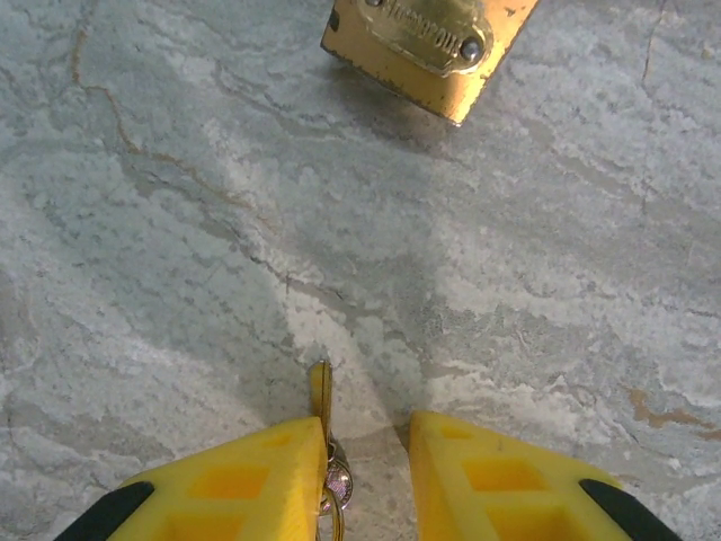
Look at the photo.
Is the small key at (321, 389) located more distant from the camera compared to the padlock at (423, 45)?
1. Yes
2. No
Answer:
1
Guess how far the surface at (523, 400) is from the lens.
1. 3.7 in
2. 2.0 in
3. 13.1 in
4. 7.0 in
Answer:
1
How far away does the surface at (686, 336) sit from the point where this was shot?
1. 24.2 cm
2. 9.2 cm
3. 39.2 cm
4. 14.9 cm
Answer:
2
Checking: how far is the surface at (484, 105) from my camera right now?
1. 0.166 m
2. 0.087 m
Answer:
2
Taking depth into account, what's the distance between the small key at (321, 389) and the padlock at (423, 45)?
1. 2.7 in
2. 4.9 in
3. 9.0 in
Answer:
1
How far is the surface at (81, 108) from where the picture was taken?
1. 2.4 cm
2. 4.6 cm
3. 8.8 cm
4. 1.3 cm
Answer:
3
